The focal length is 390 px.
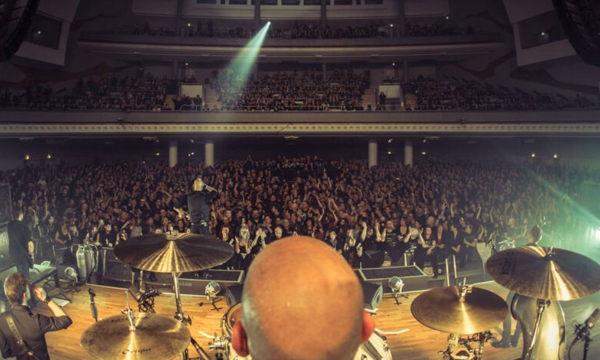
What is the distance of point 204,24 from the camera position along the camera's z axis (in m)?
24.7

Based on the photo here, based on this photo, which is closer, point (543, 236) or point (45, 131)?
point (543, 236)

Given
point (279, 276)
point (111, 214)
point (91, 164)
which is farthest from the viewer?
point (91, 164)

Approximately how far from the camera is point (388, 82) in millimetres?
22657

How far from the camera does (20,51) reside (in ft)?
62.0

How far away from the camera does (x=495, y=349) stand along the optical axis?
538 cm

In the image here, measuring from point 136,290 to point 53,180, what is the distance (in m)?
9.95

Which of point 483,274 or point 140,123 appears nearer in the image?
point 483,274

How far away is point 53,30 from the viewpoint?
20803mm

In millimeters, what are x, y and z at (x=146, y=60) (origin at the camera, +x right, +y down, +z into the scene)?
(-8924, -6937, 23437)

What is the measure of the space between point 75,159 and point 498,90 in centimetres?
2267

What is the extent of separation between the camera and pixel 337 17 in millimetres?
24866

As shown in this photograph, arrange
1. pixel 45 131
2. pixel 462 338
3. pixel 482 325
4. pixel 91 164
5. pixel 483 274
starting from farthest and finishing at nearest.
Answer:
pixel 91 164 > pixel 45 131 > pixel 483 274 > pixel 462 338 > pixel 482 325

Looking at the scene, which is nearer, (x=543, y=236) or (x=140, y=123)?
(x=543, y=236)

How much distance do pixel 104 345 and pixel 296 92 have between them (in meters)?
19.1

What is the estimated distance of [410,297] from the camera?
7.31 meters

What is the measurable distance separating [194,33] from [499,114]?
1666 cm

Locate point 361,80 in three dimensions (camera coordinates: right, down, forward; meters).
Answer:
(3.60, -5.76, 23.18)

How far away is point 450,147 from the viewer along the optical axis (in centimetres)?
2219

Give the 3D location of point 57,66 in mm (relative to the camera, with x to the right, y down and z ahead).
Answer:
(-12701, -5899, 21229)

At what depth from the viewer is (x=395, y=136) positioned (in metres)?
18.3

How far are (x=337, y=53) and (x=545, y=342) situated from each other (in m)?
20.4

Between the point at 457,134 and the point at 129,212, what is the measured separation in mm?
13859
